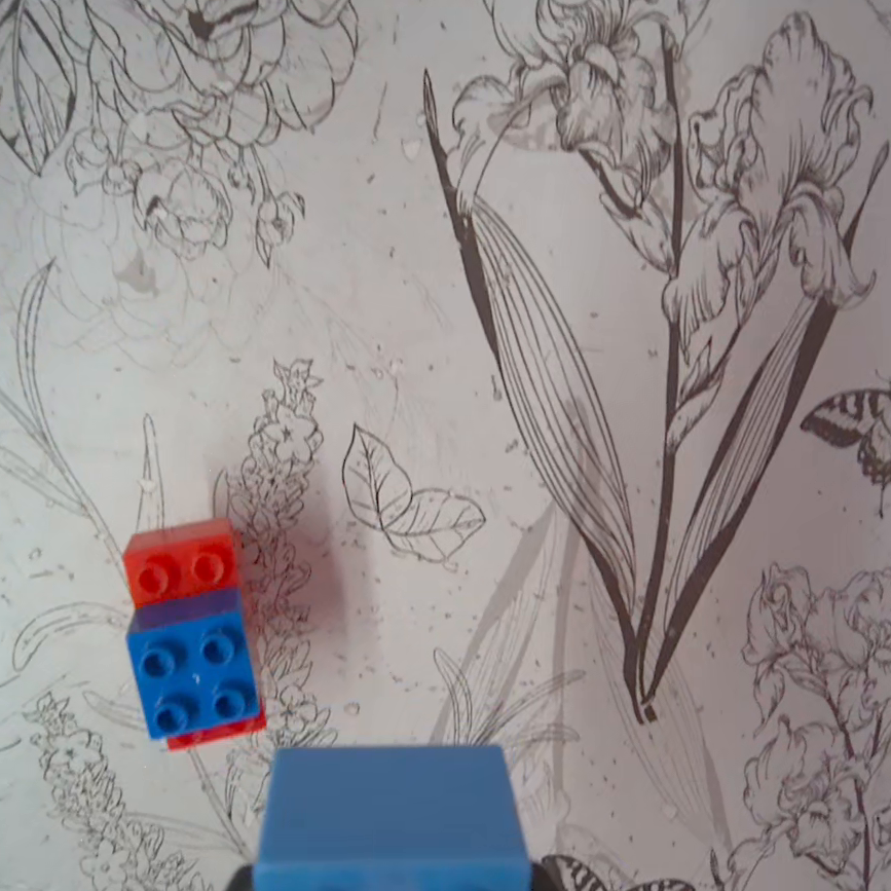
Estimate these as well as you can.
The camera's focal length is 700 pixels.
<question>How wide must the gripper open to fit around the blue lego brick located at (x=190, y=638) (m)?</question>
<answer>0.031 metres.</answer>
